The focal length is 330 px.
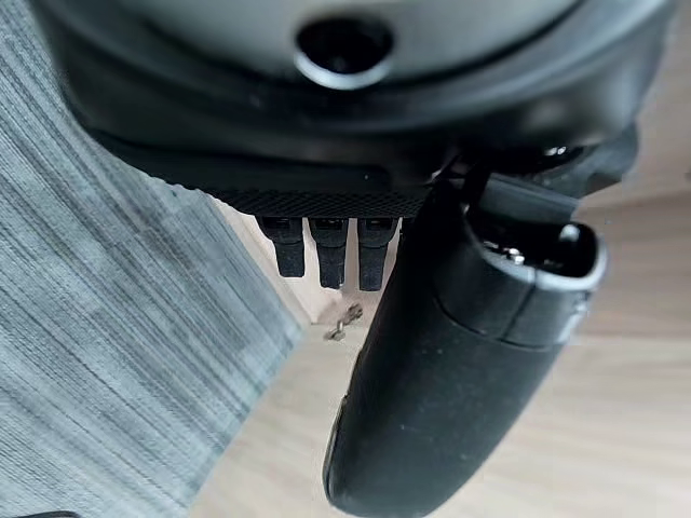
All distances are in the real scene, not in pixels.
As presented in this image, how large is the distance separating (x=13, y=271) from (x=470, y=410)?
2.069 ft

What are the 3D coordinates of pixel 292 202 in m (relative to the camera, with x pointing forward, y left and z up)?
(0.084, 0.018, 0.018)

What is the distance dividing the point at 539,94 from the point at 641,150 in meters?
0.582

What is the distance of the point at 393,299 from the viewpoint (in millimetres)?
65

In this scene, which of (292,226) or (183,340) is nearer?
(292,226)

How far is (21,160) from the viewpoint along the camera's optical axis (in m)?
0.451

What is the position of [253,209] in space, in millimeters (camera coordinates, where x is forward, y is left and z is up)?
(90, 30, 17)

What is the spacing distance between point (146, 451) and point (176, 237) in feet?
1.201

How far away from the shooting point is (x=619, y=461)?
27.2 cm

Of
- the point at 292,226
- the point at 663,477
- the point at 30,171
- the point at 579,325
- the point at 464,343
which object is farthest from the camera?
the point at 30,171

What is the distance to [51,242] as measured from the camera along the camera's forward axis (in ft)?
1.552

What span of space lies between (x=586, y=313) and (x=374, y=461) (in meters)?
0.393

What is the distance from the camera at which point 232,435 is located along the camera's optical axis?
644 millimetres

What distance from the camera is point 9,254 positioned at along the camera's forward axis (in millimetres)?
440

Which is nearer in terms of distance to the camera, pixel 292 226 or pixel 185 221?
pixel 292 226

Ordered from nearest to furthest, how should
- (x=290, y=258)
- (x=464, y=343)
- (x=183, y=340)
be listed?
(x=464, y=343), (x=290, y=258), (x=183, y=340)

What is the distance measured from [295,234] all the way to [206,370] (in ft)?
1.918

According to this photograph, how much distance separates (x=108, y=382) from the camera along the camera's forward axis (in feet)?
1.688

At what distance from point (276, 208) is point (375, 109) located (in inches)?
1.85

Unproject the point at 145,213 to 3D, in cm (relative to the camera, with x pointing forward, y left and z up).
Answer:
(55.8, 37.1, 10.1)

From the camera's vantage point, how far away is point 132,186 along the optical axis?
0.545 metres

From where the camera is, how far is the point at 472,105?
4.8cm

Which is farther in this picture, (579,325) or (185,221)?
(185,221)
